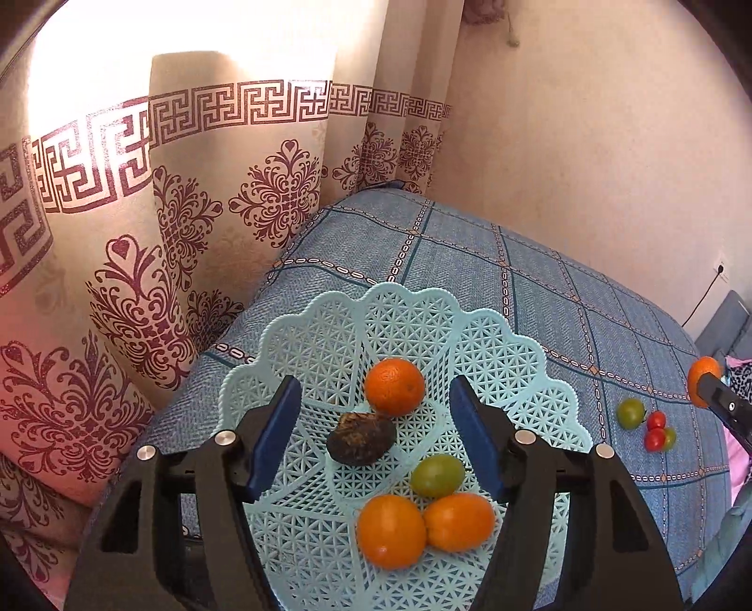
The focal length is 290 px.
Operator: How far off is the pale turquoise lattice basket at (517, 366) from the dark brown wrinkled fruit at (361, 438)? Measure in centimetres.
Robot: ~12.2 centimetres
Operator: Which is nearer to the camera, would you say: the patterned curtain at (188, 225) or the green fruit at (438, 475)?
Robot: the green fruit
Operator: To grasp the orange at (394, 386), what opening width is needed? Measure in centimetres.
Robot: ~3.8 centimetres
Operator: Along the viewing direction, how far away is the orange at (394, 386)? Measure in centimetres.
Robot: ~16.8 centimetres
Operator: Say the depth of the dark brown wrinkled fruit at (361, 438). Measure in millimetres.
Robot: ~146 millimetres
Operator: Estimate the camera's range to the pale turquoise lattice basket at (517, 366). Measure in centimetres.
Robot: ~18.9 centimetres
